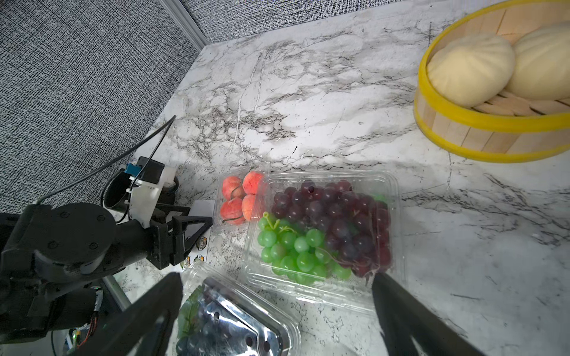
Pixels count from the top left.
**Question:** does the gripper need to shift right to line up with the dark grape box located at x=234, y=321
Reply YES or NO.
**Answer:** NO

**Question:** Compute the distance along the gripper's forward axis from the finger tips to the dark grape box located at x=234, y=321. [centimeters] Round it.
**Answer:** 6 centimeters

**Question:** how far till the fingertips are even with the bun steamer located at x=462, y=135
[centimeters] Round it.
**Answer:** 16 centimeters

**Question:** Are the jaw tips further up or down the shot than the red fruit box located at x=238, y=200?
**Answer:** down

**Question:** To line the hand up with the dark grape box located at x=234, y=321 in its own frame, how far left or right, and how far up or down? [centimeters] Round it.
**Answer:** left by 5 centimeters, down by 14 centimeters

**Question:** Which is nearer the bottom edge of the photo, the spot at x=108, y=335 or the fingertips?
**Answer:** the spot at x=108, y=335

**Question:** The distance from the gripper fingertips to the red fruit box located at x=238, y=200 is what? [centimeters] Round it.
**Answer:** 25 centimeters

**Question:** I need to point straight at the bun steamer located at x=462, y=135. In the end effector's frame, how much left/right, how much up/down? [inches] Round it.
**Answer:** right by 8 inches, up by 1 inch

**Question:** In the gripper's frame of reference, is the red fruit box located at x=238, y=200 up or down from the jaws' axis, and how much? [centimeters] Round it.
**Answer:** down by 10 centimeters

